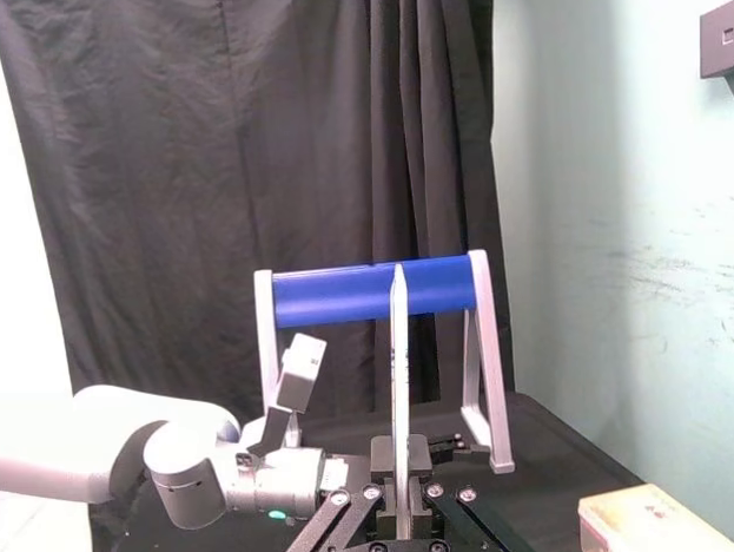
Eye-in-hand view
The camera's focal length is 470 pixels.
further back: the black curtain located at (x=225, y=169) or the spot at pixel (x=693, y=324) = The black curtain located at (x=225, y=169).
depth to the spot at pixel (x=91, y=228) = 1.37 m.
sensor-to-spot at pixel (x=146, y=223) distance = 1.34 m.
less depth (the spot at pixel (x=61, y=188) vs the spot at pixel (x=346, y=97)) = The spot at pixel (x=346, y=97).
lens-to-spot at pixel (x=96, y=326) distance = 1.42 m.
